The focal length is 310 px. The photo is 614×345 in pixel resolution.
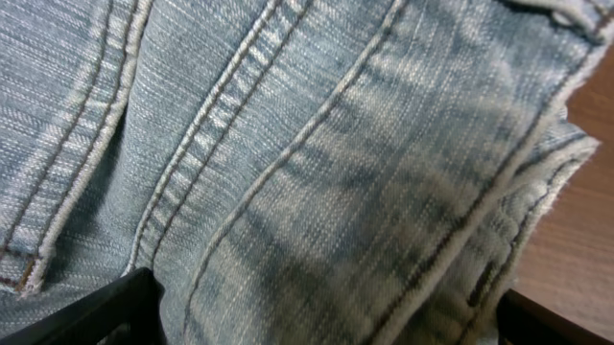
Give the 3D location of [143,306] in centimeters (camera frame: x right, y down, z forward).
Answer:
(-4.7, 3.8, 8.8)

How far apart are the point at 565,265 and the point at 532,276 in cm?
1.8

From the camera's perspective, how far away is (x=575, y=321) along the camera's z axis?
0.144 meters

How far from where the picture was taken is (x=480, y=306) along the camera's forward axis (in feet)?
0.269

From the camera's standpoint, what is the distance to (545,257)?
146 millimetres

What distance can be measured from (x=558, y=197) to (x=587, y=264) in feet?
0.112

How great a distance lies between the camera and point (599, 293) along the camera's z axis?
0.480 ft

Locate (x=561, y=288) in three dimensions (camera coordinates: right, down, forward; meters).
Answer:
(0.119, 0.054, 0.145)

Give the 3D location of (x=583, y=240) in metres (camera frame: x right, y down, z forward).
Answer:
(0.134, 0.032, 0.149)

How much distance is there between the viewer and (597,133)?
157mm

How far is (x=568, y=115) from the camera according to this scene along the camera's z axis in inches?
6.17

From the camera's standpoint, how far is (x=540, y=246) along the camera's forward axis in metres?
0.146

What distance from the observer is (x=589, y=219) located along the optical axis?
0.494 feet

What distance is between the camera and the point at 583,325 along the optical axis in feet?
0.472

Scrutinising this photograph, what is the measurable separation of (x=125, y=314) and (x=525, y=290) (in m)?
0.162
